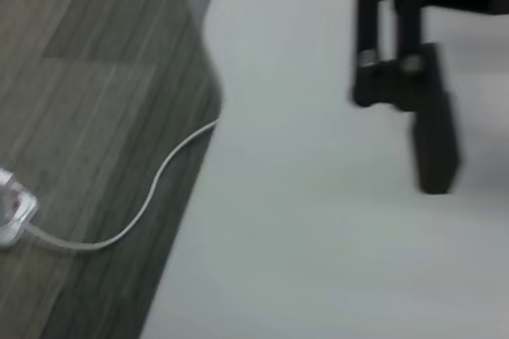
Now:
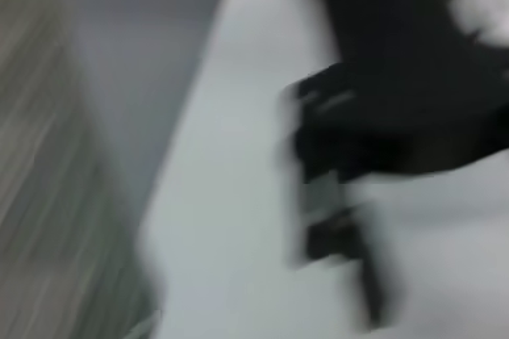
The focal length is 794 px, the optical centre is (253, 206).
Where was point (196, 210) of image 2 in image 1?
[260, 13]
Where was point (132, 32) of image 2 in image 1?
out of view
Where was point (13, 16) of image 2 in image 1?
out of view
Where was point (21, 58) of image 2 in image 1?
out of view
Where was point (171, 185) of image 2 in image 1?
out of view
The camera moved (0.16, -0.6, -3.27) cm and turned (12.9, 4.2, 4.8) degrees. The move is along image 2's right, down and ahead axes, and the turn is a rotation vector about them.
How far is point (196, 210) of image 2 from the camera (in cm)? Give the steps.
Match in image 1: (260, 13)
Lens distortion: small
Without the rotation = (260, 13) rotated by (-12.9, -4.2, -4.8) degrees = (194, 198)
Shift in y = 198 − 210 = -12 px
Pixels from centre = 198 − 206 = -8 px
Depth = (focal length × move down − pixels from centre × move ahead) ÷ shift = (794 × (-0.6) − (-8) × (-3.27)) ÷ (-12) = (-476.4 − 26.16) ÷ (-12) = -502.56 ÷ (-12) = 41.9 cm
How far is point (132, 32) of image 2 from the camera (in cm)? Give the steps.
Match in image 1: out of view, so can't triangulate
Depth ≈ 80.6 cm
